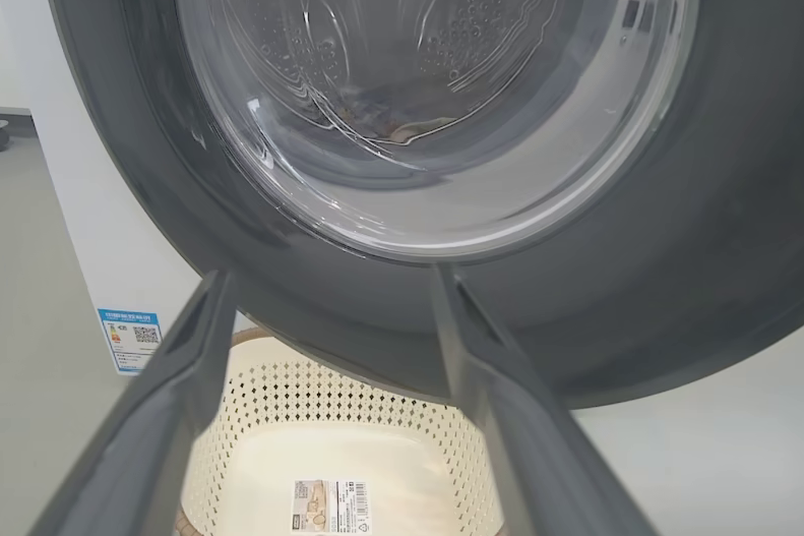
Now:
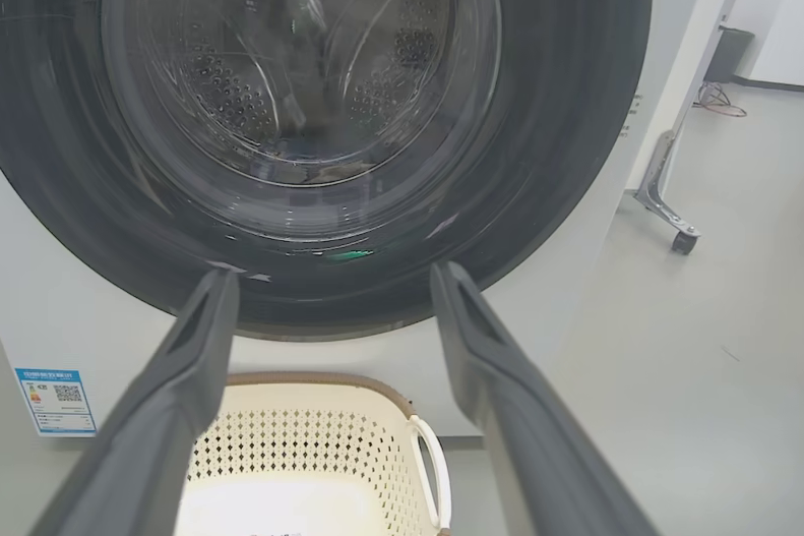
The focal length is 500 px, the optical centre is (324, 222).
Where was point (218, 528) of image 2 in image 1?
[282, 472]
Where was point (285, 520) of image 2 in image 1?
[349, 468]
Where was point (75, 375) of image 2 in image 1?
[153, 318]
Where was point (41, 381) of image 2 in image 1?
[121, 322]
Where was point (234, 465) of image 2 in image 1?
[300, 412]
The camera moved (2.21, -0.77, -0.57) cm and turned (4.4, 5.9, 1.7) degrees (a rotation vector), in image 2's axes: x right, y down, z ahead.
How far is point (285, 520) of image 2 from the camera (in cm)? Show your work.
Same point in image 1: (349, 468)
Lens distortion: small
Corrected for the turn = (349, 468) rotated by (-4.4, -5.9, -1.7) degrees = (306, 517)
Disparity in x = 306 - 285 = 21 px
Pixels from centre = 306 - 324 = -18 px
Depth = (focal length * move right - pixels from centre * move ahead) / disparity = (500 * 2.21 - (-18) * (-0.57)) / 21 = (1105 - 10.26) / 21 = 1094.74 / 21 = 52.1 cm
